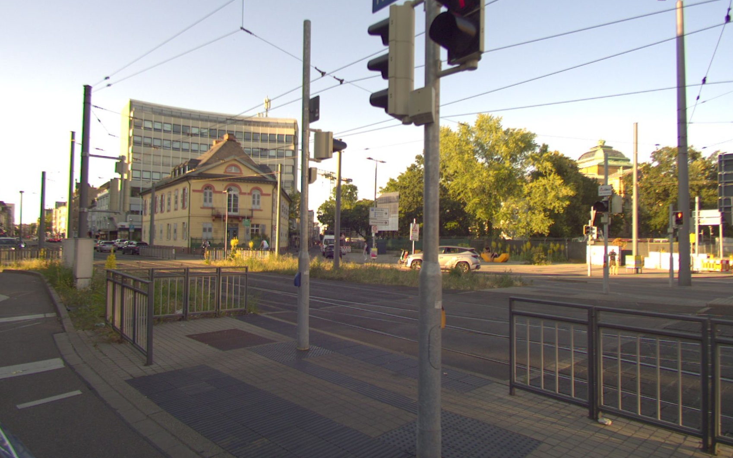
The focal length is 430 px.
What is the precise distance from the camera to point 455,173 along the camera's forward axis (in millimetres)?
78152

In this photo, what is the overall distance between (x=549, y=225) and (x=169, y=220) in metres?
51.8

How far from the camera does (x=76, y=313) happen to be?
8.14m

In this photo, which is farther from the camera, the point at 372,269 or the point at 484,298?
the point at 372,269

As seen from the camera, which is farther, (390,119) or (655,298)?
(655,298)

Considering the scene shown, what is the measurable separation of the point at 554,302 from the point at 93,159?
15.0 metres

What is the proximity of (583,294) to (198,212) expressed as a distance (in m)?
44.3

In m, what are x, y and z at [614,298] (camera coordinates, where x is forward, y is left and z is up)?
(13.66, -7.59, -2.06)

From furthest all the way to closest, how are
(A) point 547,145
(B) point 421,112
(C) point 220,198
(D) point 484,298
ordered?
(A) point 547,145
(C) point 220,198
(D) point 484,298
(B) point 421,112

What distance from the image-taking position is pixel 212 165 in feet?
171

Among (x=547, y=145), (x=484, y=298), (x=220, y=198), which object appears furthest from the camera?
(x=547, y=145)

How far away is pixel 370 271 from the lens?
19565mm

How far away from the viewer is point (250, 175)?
171 ft

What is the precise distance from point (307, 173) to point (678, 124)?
73.8 feet

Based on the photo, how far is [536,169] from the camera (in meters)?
63.7

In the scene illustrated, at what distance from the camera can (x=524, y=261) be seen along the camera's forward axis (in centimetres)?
4760

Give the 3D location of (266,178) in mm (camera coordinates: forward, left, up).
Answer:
(52356, 12255, 6026)

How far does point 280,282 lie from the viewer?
1696 centimetres

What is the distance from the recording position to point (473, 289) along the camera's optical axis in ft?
49.0

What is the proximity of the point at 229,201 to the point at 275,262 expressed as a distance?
32.6m

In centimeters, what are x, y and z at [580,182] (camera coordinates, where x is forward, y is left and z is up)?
(7592, -3680, 775)

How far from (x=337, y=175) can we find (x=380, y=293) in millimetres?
8554
